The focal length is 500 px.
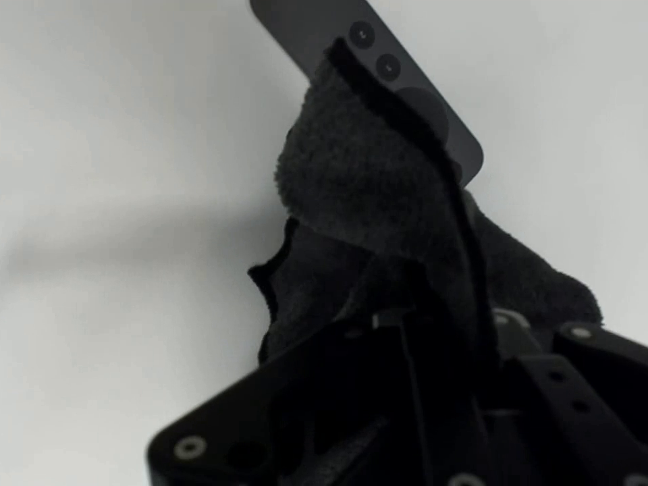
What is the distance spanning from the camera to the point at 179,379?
232 millimetres

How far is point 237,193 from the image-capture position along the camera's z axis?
9.22 inches

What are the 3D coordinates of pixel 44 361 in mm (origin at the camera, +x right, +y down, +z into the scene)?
(-120, 51, 218)

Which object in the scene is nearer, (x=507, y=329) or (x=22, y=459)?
(x=507, y=329)

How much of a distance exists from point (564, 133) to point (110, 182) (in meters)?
0.240

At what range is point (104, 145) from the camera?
219mm

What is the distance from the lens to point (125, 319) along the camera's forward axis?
0.225 meters

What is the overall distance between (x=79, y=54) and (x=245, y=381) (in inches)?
7.02

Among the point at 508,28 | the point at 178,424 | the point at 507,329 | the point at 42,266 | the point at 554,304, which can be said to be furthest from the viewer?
the point at 508,28

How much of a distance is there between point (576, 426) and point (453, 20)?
23.1 cm

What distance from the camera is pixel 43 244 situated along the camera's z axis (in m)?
0.215

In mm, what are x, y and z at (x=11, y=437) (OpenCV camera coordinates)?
(-134, 84, 216)

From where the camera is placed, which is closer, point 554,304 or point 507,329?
point 507,329

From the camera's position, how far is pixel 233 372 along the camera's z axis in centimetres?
23.8

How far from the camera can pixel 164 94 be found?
224 millimetres

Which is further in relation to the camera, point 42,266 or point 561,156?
point 561,156

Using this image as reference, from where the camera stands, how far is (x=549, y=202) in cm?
27.9

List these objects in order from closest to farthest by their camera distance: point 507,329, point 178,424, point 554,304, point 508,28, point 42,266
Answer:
point 178,424
point 507,329
point 554,304
point 42,266
point 508,28

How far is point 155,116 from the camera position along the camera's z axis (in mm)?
223

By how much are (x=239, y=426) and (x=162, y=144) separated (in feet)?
0.543

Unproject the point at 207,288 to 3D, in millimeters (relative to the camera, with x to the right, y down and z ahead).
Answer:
(-54, 21, 233)

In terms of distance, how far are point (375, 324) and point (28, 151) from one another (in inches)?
6.72
